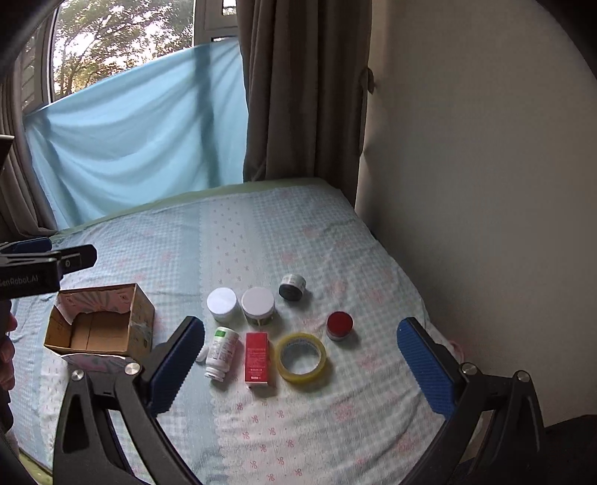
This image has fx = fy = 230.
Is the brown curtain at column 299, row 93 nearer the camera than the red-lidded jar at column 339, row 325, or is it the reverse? the red-lidded jar
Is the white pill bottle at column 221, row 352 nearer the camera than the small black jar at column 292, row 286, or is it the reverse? the white pill bottle
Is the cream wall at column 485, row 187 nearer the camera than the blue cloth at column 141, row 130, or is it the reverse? the cream wall
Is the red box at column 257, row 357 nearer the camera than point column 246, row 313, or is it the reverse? the red box at column 257, row 357
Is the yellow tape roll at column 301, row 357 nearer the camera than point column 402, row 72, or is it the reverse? the yellow tape roll at column 301, row 357
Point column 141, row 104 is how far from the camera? 65.1 centimeters
